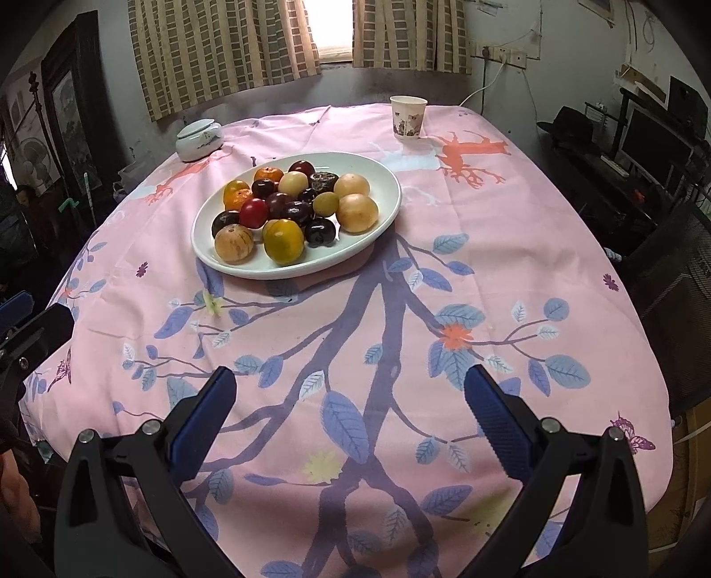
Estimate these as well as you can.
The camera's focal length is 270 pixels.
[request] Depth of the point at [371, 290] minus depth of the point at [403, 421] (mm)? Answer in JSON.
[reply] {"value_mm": 76}
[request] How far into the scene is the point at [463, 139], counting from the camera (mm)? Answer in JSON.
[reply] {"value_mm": 440}
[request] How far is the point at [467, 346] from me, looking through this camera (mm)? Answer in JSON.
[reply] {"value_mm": 196}
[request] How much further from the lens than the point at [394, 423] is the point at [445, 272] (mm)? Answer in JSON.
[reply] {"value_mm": 82}
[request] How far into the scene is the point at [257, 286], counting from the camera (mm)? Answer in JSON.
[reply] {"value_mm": 258}
